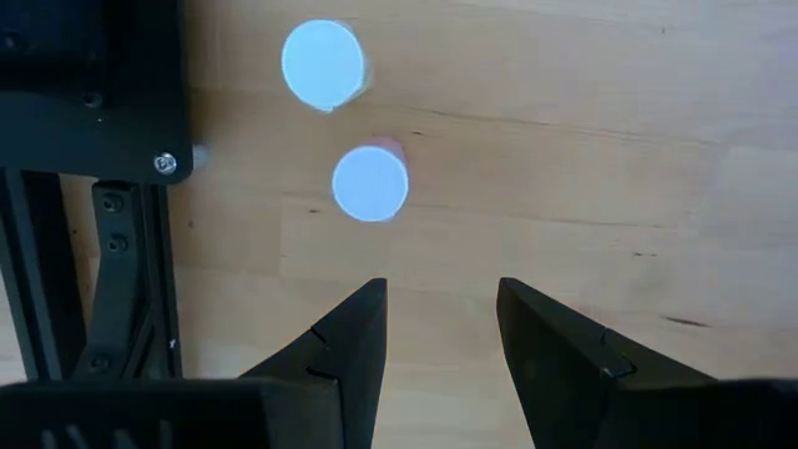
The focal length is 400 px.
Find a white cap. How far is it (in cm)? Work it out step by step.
Pixel: (326, 69)
Endpoints: (288, 84), (358, 43)
Size in pixels = √((358 - 288)² + (84 - 43)²) = 81 px
True size ≈ 2.6 cm
Depth = focal length × true size / size in pixels = 400 × 2.6 / 81 = 12.8 cm
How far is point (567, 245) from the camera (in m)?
0.213
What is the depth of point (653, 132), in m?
0.193
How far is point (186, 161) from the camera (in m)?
0.176
